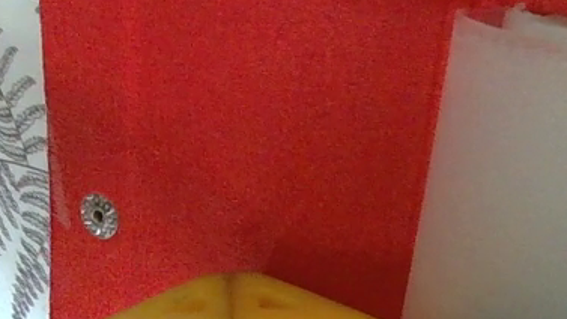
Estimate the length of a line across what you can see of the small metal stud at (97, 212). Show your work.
Physical size ≈ 1.0 cm
Edges: (89, 195), (110, 238)
Size in the image = sqrt((110 - 89)^2 + (238 - 195)^2) = 48 px
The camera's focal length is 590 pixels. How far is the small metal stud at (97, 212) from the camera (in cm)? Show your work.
Depth = focal length * physical size / size in the image = 590 * 1.0 / 48 = 12.3 cm
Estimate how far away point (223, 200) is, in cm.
9.8
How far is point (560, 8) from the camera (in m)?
0.064
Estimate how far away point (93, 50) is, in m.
0.116
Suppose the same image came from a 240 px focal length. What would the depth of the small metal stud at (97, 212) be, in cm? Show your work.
Depth = focal length * physical size / size in the image = 240 * 1.0 / 48 = 5.0 cm
